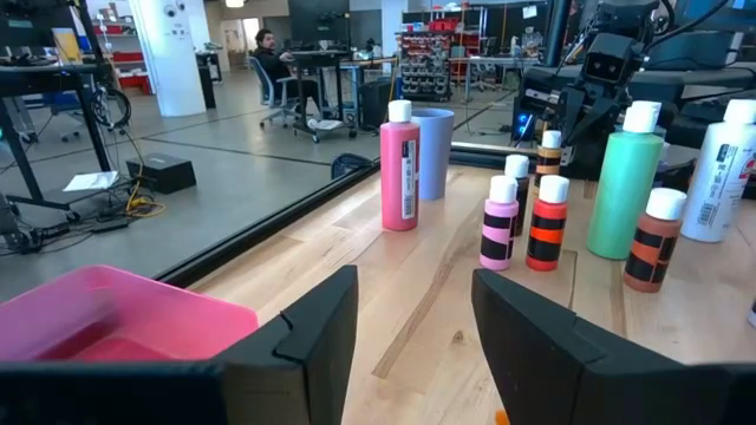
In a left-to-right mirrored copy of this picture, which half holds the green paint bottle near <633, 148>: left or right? left
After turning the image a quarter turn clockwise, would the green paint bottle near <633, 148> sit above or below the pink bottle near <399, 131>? below
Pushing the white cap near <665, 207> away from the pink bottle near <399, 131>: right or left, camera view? right
